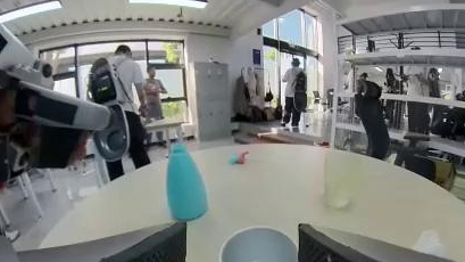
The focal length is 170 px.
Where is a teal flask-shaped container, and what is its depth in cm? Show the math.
Location: (184, 190)
Opposite edges: (167, 183), (202, 180)
Apparent size = √((202 - 167)² + (183 - 180)²) = 35 px
Actual size ≈ 6.6 cm
Depth = focal length × actual size / apparent size = 170 × 6.6 / 35 = 32.1 cm
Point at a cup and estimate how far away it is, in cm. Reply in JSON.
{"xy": [256, 253], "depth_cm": 19.0}
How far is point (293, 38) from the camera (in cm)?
586.7
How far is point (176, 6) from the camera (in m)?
2.764
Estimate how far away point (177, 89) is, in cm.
423.2
